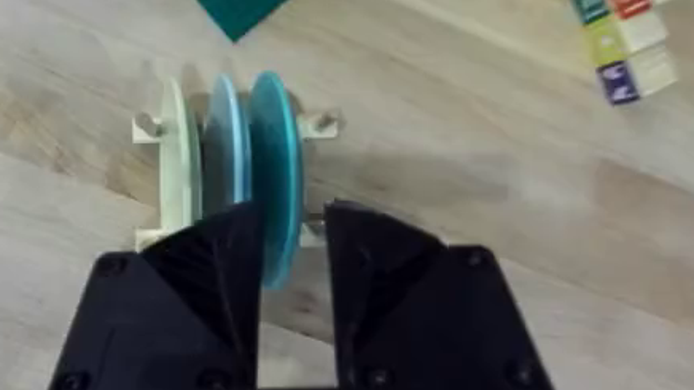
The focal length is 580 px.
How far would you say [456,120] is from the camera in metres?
0.40

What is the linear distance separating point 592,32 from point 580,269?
0.538 ft

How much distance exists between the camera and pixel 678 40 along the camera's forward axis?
1.437 ft

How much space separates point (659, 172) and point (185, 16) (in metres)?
0.35

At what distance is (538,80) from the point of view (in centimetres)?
41.4

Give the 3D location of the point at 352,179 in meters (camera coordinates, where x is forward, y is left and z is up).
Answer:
(0.385, -0.003, 0.011)

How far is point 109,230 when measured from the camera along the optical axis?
35.1 centimetres

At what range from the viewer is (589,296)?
425 mm

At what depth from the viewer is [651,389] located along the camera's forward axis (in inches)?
17.18

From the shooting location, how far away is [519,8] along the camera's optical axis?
1.345ft

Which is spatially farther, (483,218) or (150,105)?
(483,218)

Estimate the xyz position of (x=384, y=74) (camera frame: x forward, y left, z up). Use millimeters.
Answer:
(389, -24, 81)

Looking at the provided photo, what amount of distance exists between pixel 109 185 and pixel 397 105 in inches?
7.61

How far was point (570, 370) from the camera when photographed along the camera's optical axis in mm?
422

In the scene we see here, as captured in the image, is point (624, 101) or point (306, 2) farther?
point (624, 101)

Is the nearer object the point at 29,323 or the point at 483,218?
the point at 29,323

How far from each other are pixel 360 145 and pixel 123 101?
155 millimetres
